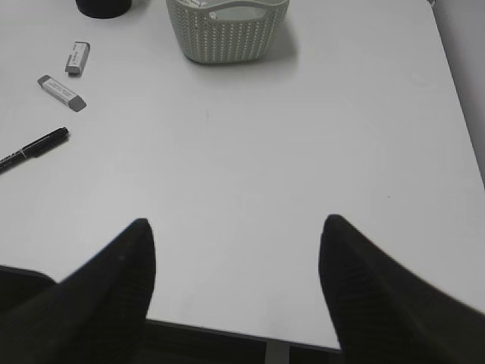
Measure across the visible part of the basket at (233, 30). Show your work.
Physical size ~ 12.6 cm
Edge pixels: (175, 31), (276, 31)
Size in the image = 276 - 175 = 101 px
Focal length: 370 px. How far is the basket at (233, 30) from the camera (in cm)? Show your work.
Depth = focal length * physical size / size in the image = 370 * 12.6 / 101 = 46.2 cm
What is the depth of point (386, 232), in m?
0.375
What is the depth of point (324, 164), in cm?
41.6
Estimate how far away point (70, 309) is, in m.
0.071
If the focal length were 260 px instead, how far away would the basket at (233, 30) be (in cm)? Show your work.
Depth = focal length * physical size / size in the image = 260 * 12.6 / 101 = 32.4 cm
